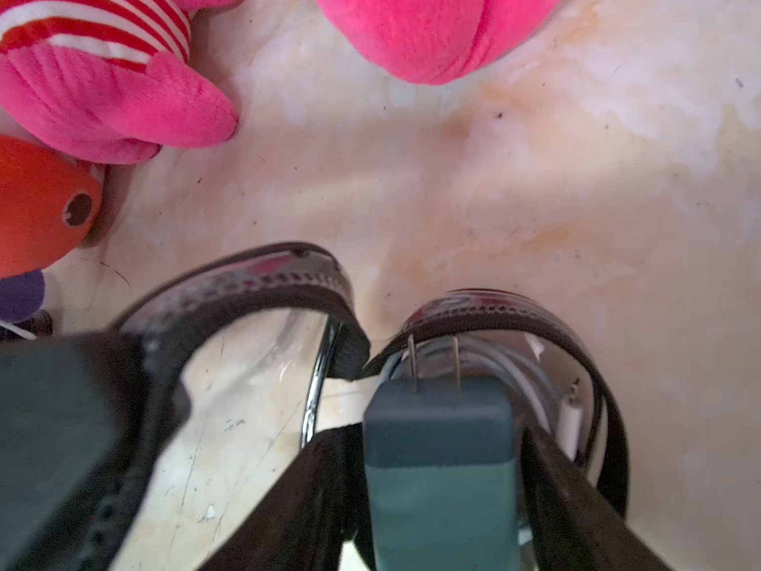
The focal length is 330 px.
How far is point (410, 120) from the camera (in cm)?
14.6
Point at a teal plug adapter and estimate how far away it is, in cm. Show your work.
Position in the image: (440, 471)
Endpoints: (365, 475), (519, 469)
Apparent size = √((519 - 365)² + (475 - 469)²) = 154 px
Physical size ≈ 3.7 cm
Depth = focal length · physical size / apparent size = 330 · 3.7 / 154 = 7.9 cm
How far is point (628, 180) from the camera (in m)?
0.110
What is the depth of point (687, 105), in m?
0.106
